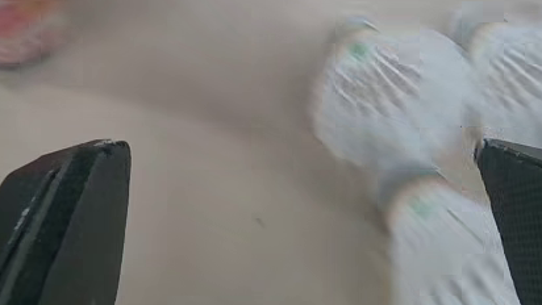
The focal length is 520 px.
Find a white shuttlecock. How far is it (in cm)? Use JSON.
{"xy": [392, 96], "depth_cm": 22.1}
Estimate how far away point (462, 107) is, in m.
0.217
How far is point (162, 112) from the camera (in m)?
0.220
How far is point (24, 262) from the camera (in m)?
0.060
